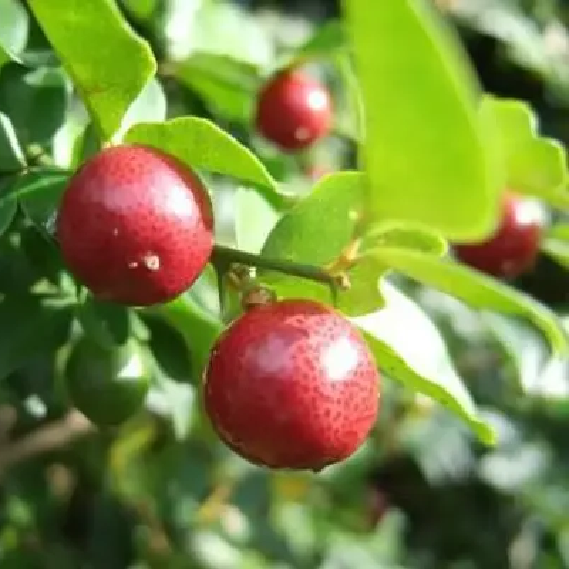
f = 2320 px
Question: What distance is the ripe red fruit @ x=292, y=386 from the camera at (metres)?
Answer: 0.187 m

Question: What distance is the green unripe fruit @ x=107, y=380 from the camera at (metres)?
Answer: 0.232 m

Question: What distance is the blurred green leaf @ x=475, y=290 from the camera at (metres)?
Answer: 0.185 m

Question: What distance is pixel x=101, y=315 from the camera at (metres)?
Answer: 0.227 m

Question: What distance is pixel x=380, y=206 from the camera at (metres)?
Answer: 0.172 m

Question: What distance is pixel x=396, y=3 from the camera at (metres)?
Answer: 0.155 m

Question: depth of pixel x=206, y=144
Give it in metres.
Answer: 0.200 m

